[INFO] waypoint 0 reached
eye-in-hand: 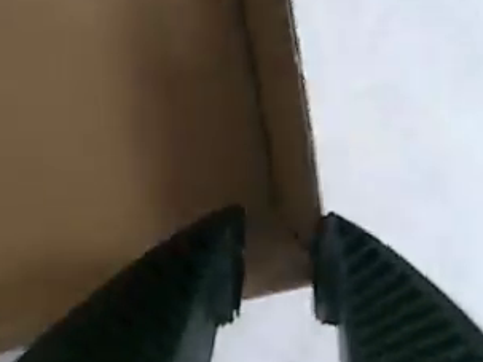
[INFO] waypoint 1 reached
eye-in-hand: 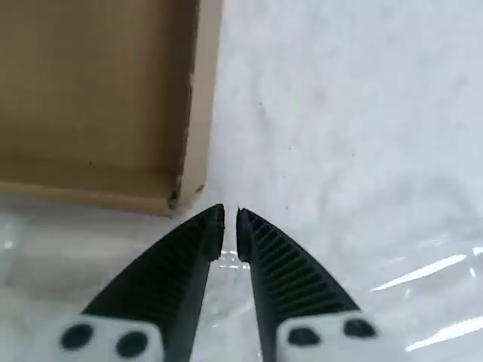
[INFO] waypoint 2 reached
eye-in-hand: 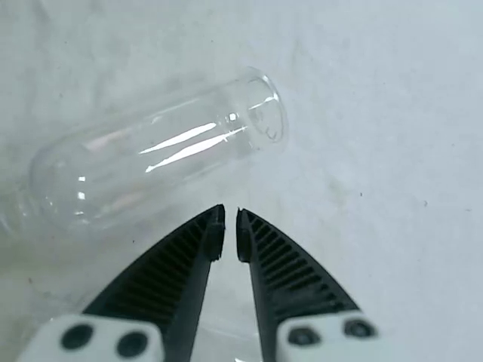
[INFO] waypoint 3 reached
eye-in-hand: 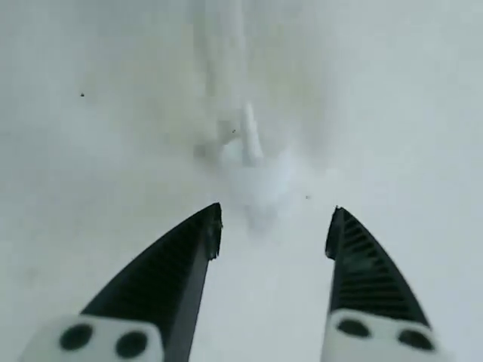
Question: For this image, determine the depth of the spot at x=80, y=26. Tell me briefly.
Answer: That's 12.8 cm.

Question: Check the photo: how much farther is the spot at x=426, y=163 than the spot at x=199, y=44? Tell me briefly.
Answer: About 2.1 cm further away.

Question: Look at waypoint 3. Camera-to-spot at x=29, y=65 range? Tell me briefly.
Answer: About 13.3 cm.

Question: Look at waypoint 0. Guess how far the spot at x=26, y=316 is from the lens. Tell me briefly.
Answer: 17.3 cm or so.

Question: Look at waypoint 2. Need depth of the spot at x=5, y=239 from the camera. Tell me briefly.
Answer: The depth is 14.1 cm.

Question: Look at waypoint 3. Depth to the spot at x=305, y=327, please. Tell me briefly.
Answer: Maybe 18.9 cm.

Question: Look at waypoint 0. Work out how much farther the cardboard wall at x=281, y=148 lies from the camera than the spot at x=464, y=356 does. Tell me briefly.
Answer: The gap is 7.5 cm.

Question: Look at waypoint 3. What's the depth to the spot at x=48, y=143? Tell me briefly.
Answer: That's 14.6 cm.

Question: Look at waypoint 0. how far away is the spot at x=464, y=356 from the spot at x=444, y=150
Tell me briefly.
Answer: About 9.6 cm.

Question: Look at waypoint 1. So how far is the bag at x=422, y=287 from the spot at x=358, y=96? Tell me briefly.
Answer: Best guess: 9.0 cm.

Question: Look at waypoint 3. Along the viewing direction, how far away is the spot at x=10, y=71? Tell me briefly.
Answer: 13.4 cm from the camera.

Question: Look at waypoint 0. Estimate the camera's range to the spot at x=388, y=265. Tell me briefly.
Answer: Depth: 11.9 cm.

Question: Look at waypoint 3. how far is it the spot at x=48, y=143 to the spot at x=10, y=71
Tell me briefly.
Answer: Straight line: 3.1 cm.

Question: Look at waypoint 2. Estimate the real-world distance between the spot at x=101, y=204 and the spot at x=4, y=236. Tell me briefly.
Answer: ~3.9 cm

